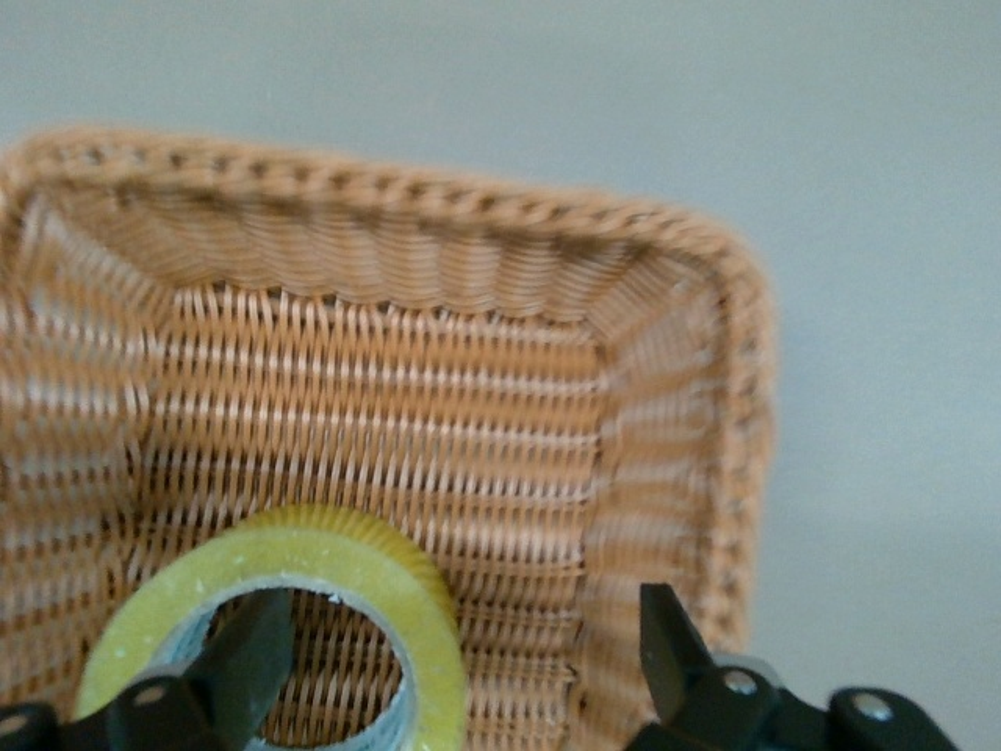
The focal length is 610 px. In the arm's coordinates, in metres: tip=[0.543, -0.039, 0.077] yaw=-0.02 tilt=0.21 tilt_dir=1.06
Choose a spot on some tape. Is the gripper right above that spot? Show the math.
Tape: pixel (341, 554)
Spot straight below the gripper: (456, 546)
Error right in the picture ≈ -0.036 m
Error up in the picture ≈ 0.008 m
Picture right, in the arm's axes = (cos(yaw), sin(yaw)) = (cos(-0.02), sin(-0.02)) = (1.000, -0.020)
Picture up, in the arm's axes = (-sin(yaw), cos(yaw)) = (0.020, 1.000)
Move = error right × picture right + error up × picture up = -0.036 × (1.000, -0.020) + 0.008 × (0.020, 1.000) = (-0.036, 0.009) m
Goal = tip + move = (0.543, -0.039) + (-0.036, 0.009) = (0.507, -0.030) m
Length of the move = √((-0.036)² + 0.009²) = 0.037 m
Lined up (within 0.02 m)? 0.037 ≥ 0.02, so no
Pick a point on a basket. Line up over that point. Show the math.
Basket: pixel (523, 374)
Spot straight below the gripper: (456, 546)
Error right in the picture ≈ 0.026 m
Error up in the picture ≈ 0.066 m
Picture right, in the arm's axes = (cos(yaw), sin(yaw)) = (cos(-0.02), sin(-0.02)) = (1.000, -0.020)
Picture up, in the arm's axes = (-sin(yaw), cos(yaw)) = (0.020, 1.000)
Move = error right × picture right + error up × picture up = 0.026 × (1.000, -0.020) + 0.066 × (0.020, 1.000) = (0.027, 0.065) m
Goal = tip + move = (0.543, -0.039) + (0.027, 0.065) = (0.570, 0.026) m
Length of the move = √(0.027² + 0.065²) = 0.070 m
Lined up before moving (within 0.02 m)? 0.070 ≥ 0.02, so no
